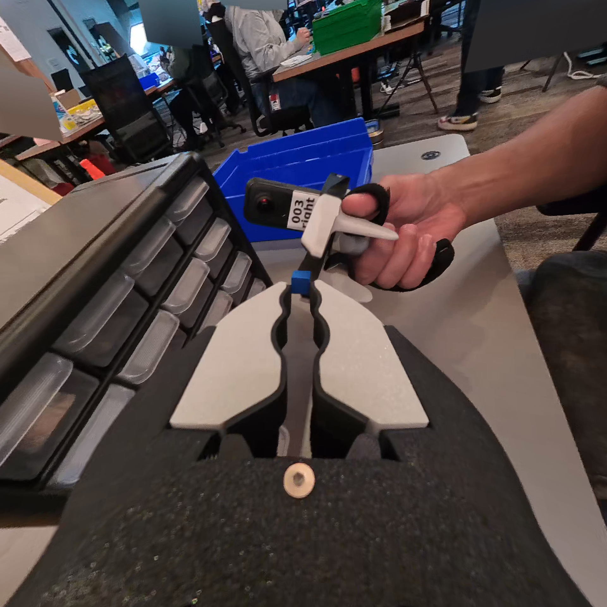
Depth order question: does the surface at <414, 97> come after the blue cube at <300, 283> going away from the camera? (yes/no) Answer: yes
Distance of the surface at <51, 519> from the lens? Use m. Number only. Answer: 0.13
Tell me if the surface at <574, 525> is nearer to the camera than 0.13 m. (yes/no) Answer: no
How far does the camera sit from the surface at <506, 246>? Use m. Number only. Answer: 1.13
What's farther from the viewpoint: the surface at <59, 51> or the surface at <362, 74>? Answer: surface at <59, 51>
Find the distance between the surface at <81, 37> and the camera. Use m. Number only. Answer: 4.15
